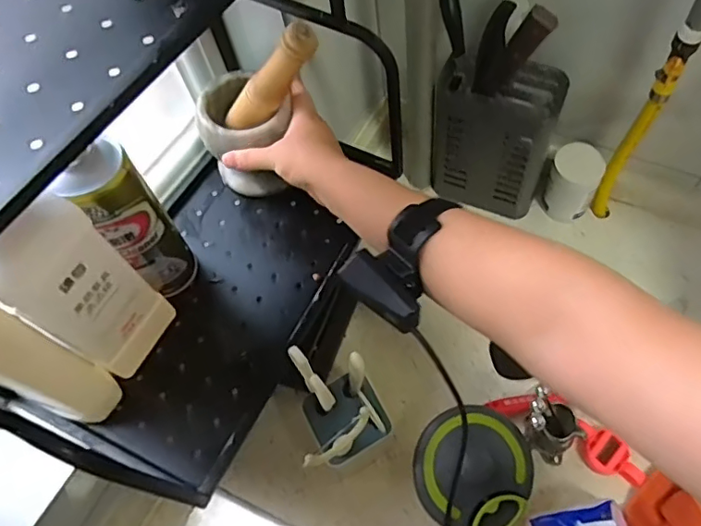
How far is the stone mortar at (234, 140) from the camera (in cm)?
59.8
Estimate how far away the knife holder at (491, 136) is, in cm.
72.4
